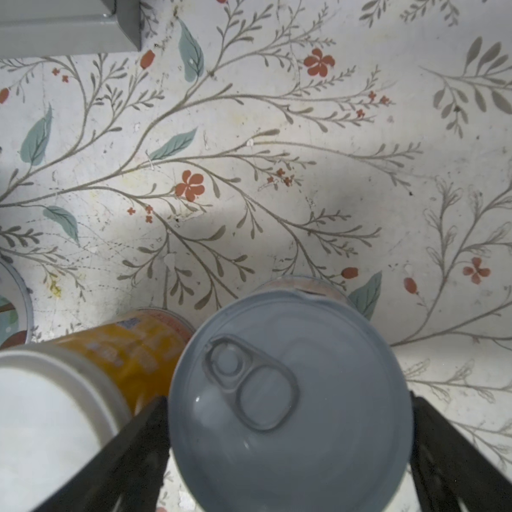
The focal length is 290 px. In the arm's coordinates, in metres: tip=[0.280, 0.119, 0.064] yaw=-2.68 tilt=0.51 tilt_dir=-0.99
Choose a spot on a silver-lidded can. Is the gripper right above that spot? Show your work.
Silver-lidded can: at (295, 452)
Where the gripper would land: (287, 413)
Error right in the image: about 0.003 m
Error up in the image: about -0.009 m
Image right, in the arm's axes = (cos(yaw), sin(yaw)) = (cos(-2.68), sin(-2.68)) = (-0.895, -0.445)
Image up, in the arm's axes = (-sin(yaw), cos(yaw)) = (0.445, -0.895)
Move = error right * image right + error up * image up = 0.003 * (-0.895, -0.445) + (-0.009) * (0.445, -0.895) = (-0.007, 0.007) m
New position = tip + move = (0.280, 0.119) + (-0.007, 0.007) = (0.273, 0.126) m
Distance to move = sqrt((-0.007)^2 + 0.007^2) = 0.010 m
Lined up (within 0.02 m)? 0.010 < 0.02, so yes
